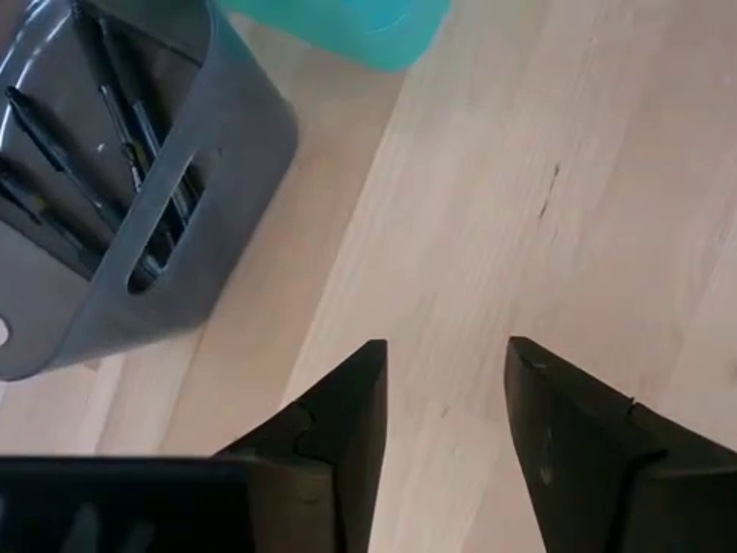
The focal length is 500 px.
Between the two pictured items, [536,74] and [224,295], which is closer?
[536,74]

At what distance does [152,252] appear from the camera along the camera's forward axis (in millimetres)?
178

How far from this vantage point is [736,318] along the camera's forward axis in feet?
0.57

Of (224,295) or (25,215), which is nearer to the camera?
(224,295)

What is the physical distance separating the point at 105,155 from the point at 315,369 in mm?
145

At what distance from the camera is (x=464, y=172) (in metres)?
0.20

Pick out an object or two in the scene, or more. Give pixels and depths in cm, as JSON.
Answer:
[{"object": "pens", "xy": [115, 92], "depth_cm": 23.7}]

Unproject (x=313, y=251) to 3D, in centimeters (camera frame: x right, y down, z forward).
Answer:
(-2.3, -1.1, 21.7)

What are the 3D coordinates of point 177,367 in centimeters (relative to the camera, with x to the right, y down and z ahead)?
(-8.6, 4.1, 22.8)

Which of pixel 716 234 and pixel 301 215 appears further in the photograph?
pixel 301 215

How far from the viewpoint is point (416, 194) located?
0.21m

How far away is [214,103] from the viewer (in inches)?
6.30

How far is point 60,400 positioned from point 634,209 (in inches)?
10.54

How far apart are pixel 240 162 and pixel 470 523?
0.17 metres

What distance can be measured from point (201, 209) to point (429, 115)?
0.10 metres

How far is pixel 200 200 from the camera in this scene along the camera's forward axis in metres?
0.18

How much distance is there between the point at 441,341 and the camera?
0.20 m

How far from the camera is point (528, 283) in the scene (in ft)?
0.63
